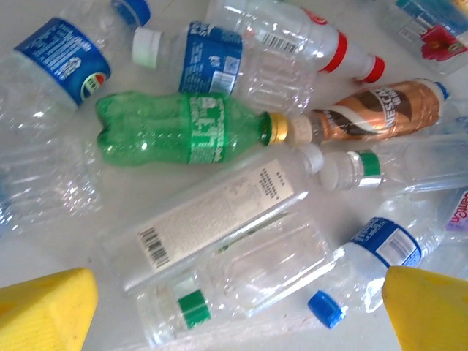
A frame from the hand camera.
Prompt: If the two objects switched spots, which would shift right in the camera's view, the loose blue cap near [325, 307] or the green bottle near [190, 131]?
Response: the green bottle

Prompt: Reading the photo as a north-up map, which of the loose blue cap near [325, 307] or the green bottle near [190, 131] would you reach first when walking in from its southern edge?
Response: the loose blue cap

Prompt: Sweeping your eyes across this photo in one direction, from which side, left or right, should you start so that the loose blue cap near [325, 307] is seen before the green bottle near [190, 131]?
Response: right

